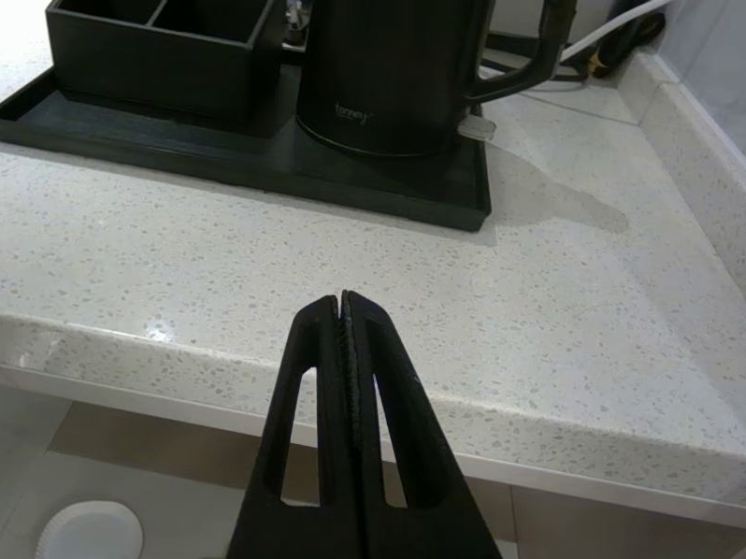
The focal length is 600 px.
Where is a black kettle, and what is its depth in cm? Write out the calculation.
Pixel: (394, 82)
Edge pixels: (301, 78), (548, 78)
Size in pixels = 548 - 301 = 247 px
True size ≈ 17.9 cm
Depth = focal length × true size / size in pixels = 600 × 17.9 / 247 = 43.5 cm
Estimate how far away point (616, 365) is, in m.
0.325
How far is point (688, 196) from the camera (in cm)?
46.7
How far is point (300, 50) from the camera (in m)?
0.577
